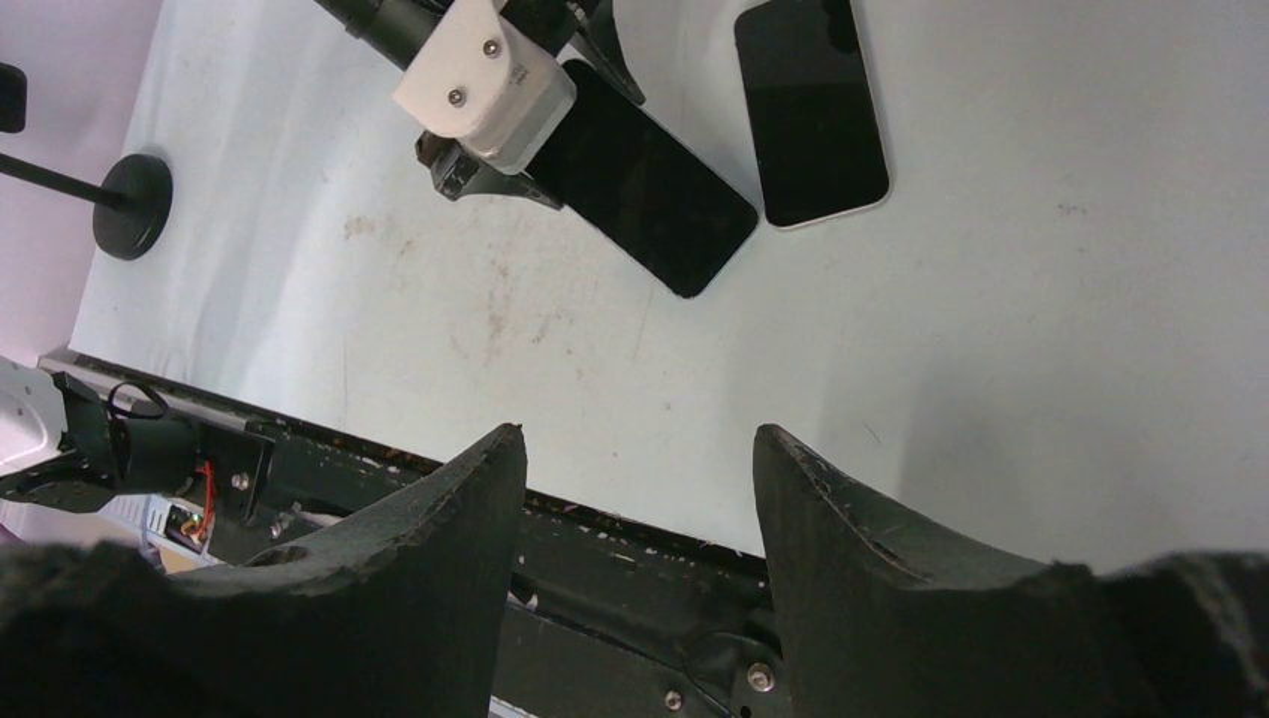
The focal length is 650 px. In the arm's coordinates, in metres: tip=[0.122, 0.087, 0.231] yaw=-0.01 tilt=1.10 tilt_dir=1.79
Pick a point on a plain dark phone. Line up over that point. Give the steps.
Plain dark phone: pixel (808, 97)
Going straight down, the gripper lands at: (818, 453)
Error right in the picture: about 0.008 m
Error up in the picture: about 0.204 m
Picture right, in the arm's axes = (cos(yaw), sin(yaw)) = (cos(-0.01), sin(-0.01)) = (1.000, -0.010)
Picture up, in the arm's axes = (-sin(yaw), cos(yaw)) = (0.010, 1.000)
Move = error right * picture right + error up * picture up = 0.008 * (1.000, -0.010) + 0.204 * (0.010, 1.000) = (0.010, 0.204) m
Goal = tip + move = (0.122, 0.087) + (0.010, 0.204) = (0.132, 0.291) m
Distance to move = sqrt(0.010^2 + 0.204^2) = 0.204 m
Lined up already (within 0.02 m)? 0.204 >= 0.02, so no
